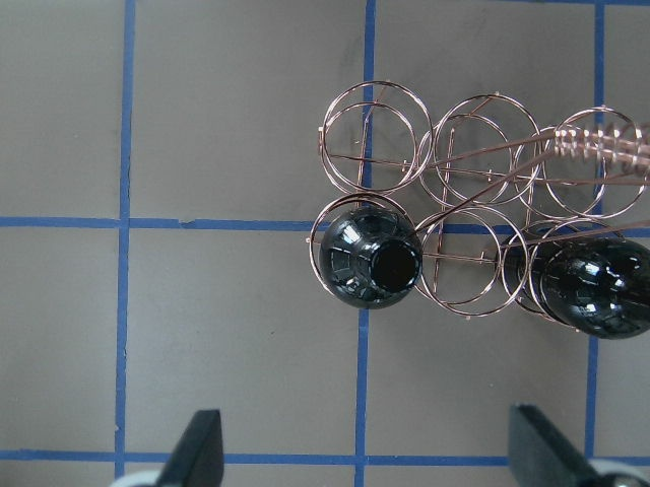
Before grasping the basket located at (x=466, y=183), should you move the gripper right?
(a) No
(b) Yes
(b) Yes
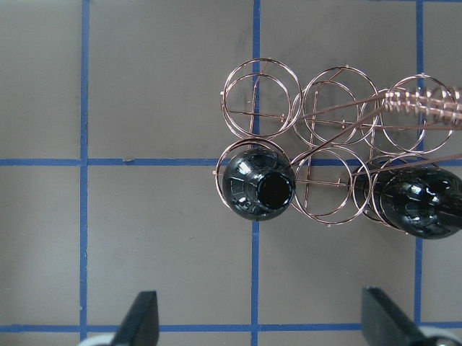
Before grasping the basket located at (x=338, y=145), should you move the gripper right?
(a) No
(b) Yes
(b) Yes
